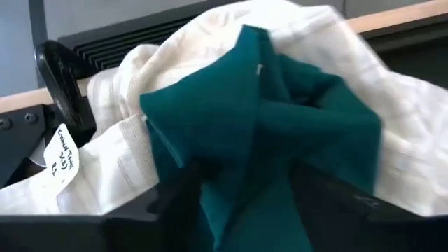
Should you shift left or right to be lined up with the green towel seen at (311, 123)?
Easy: right.
